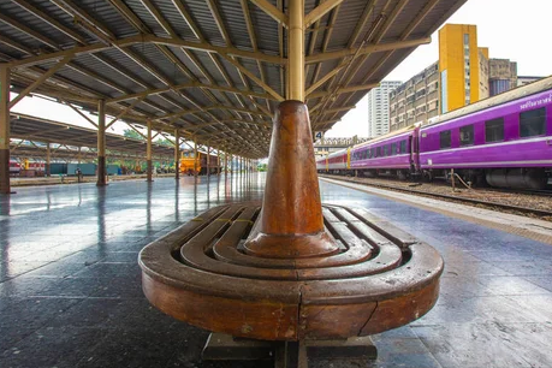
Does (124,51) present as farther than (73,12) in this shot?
Yes

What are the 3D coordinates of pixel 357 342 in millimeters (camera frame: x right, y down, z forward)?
(402, 764, 1475)

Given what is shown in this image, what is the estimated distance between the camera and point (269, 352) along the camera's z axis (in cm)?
144

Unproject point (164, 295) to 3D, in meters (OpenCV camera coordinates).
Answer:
(-0.40, 0.40, 1.13)

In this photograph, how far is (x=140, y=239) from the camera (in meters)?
3.71

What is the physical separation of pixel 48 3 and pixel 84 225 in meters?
6.73

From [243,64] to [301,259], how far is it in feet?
39.3

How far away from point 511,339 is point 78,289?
8.96 feet

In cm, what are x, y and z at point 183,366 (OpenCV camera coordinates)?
(-40, 80, 139)

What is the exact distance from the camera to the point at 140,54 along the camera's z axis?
36.7 ft

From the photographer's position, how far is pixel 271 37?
9360 millimetres

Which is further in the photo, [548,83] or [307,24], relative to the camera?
[548,83]

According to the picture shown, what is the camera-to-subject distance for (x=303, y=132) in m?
1.62

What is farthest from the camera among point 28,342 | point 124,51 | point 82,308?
point 124,51

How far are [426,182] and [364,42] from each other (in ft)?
32.2

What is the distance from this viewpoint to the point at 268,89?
11.2 meters

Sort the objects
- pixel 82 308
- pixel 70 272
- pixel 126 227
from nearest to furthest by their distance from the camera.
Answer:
pixel 82 308 → pixel 70 272 → pixel 126 227

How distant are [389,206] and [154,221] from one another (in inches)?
193

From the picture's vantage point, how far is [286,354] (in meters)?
1.17

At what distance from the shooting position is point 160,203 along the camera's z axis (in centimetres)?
742

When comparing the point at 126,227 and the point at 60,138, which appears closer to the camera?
the point at 126,227

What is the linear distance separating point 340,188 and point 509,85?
57.7 m

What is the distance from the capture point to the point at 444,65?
38429 mm
